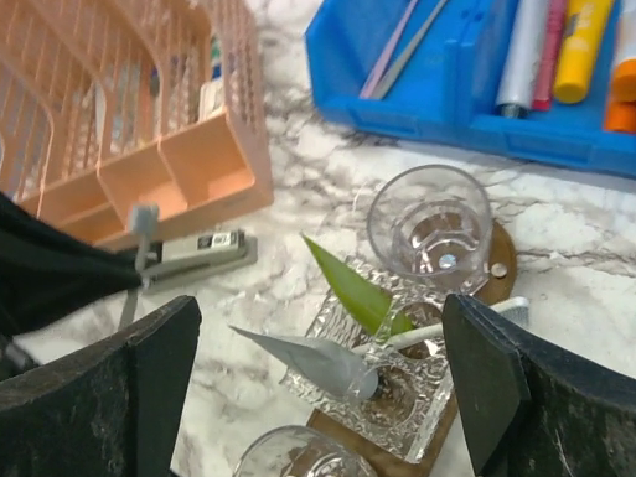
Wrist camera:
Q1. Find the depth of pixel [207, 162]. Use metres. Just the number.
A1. 0.552

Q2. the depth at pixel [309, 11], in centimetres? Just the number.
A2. 65.0

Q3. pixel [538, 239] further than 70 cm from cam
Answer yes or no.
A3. No.

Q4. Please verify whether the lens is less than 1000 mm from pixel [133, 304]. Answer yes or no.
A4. Yes.

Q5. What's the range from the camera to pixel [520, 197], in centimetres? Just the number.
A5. 42.3

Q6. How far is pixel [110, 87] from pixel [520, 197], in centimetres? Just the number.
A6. 49.5

